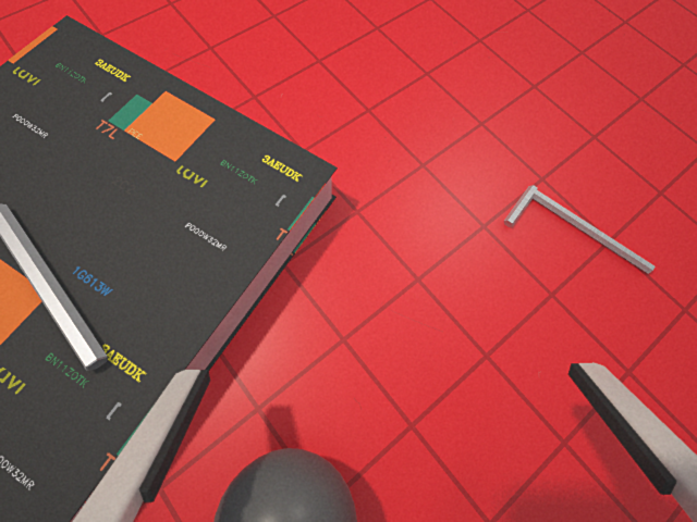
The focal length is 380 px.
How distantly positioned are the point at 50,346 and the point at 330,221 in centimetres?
11.2

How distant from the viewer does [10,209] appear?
141mm

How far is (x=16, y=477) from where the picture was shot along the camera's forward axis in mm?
112

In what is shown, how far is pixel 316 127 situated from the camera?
0.625 ft

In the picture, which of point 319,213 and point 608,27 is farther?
point 608,27

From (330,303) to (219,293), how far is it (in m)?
0.046

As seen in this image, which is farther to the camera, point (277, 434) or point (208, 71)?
point (208, 71)

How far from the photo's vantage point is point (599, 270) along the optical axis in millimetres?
171

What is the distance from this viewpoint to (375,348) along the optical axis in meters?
0.154

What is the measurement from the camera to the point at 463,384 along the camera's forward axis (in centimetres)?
15.1

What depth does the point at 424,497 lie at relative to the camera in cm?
13.7

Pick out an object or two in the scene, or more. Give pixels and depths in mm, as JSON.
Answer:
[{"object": "book", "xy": [126, 249], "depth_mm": 138}, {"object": "hex key", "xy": [577, 224], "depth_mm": 175}]

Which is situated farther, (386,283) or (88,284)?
(386,283)

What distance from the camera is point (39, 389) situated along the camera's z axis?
12.1cm

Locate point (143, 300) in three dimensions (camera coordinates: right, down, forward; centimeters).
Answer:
(-7.1, 1.4, 13.2)

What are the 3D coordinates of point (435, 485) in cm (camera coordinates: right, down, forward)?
(3.2, 8.2, 13.8)

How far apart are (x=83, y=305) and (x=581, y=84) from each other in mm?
259
